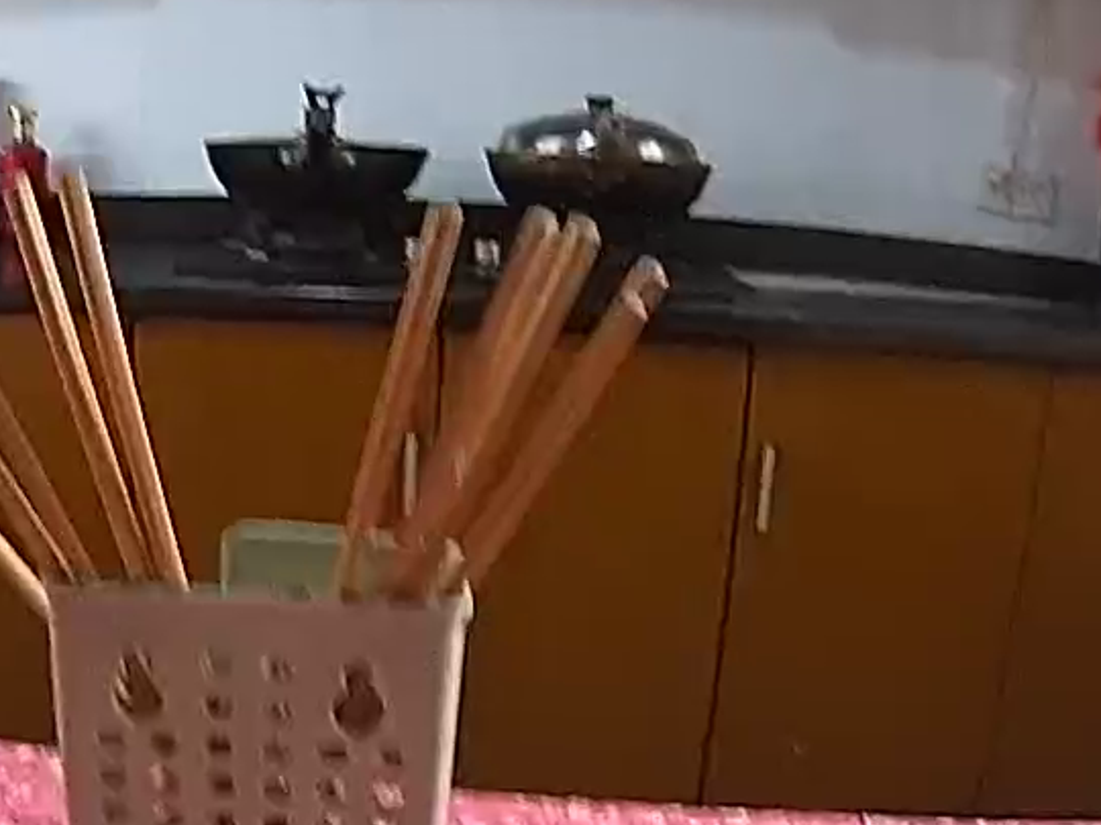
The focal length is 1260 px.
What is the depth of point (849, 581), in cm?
153.6
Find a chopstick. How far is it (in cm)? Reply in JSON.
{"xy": [3, 559], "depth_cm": 39.0}
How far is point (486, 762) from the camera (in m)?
1.621
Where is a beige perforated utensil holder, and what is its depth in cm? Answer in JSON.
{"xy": [253, 752], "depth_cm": 38.9}
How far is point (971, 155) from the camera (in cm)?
190.0
